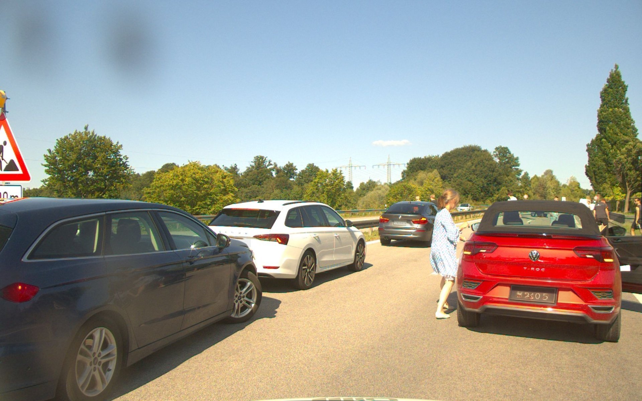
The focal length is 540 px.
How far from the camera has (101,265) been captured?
4058 mm

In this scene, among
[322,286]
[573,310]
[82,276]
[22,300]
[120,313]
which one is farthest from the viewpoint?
[322,286]

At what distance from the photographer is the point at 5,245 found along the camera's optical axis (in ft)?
11.0

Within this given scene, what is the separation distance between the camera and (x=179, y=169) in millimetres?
47595

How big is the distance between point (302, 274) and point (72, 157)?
33.6 m

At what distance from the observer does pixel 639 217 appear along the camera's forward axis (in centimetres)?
2010

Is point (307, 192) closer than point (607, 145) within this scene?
No

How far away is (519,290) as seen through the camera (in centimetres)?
586

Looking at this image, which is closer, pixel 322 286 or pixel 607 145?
pixel 322 286

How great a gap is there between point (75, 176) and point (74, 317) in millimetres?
37483

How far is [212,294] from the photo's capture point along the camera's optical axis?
18.6 ft

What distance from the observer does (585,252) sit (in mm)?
5661

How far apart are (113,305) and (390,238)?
14.8 meters

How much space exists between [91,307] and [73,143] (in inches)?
1479

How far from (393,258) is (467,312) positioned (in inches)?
323

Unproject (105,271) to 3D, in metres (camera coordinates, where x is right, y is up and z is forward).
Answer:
(-1.67, -0.54, 4.08)

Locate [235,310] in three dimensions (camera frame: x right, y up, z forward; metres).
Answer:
(-1.08, -1.29, 6.43)

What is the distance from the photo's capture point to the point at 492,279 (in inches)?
236

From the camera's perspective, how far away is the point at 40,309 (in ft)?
11.1

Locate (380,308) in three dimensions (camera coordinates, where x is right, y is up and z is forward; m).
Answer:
(0.76, -1.50, 7.62)

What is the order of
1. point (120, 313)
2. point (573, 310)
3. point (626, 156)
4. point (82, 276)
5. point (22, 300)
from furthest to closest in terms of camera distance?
point (626, 156) > point (573, 310) > point (120, 313) > point (82, 276) > point (22, 300)

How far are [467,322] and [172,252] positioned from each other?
3373 millimetres

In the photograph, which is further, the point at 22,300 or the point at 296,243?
the point at 296,243
